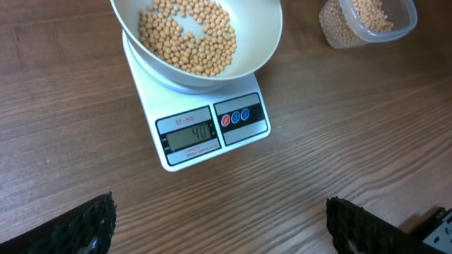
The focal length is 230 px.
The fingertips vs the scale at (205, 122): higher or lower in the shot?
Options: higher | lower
lower
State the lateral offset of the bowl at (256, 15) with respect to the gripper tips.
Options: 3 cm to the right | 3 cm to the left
3 cm to the right
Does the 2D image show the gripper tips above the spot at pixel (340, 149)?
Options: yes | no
no
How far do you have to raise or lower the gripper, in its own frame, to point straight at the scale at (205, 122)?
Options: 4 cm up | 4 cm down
4 cm down
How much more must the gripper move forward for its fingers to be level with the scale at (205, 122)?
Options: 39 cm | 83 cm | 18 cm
18 cm
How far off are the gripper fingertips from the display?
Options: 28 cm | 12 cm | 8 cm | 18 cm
18 cm
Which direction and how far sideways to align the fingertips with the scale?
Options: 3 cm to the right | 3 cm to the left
3 cm to the left
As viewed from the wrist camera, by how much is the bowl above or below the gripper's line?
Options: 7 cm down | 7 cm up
7 cm up
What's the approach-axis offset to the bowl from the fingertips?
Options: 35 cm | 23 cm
23 cm
